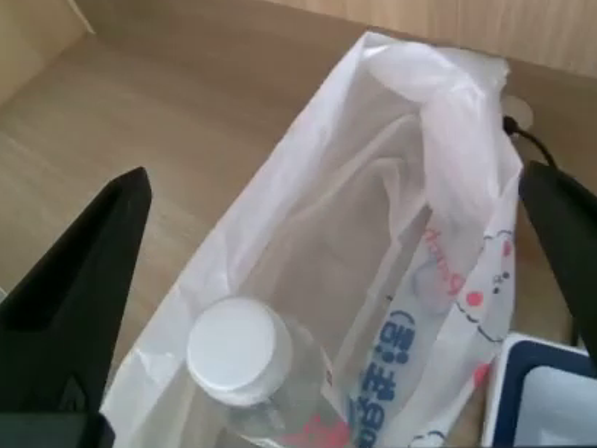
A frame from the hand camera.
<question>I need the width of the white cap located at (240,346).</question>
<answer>3.9 cm.</answer>
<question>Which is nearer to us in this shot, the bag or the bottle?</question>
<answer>The bottle.</answer>
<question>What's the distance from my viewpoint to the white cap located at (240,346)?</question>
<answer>17.0 cm.</answer>
